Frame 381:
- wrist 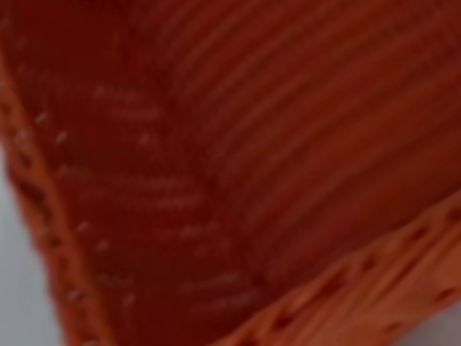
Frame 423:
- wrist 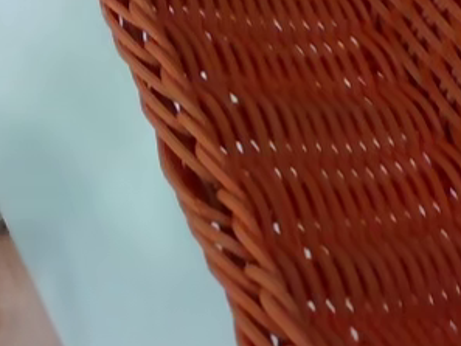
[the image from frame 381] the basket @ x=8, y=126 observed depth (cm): 32.4
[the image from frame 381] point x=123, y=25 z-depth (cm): 41.8
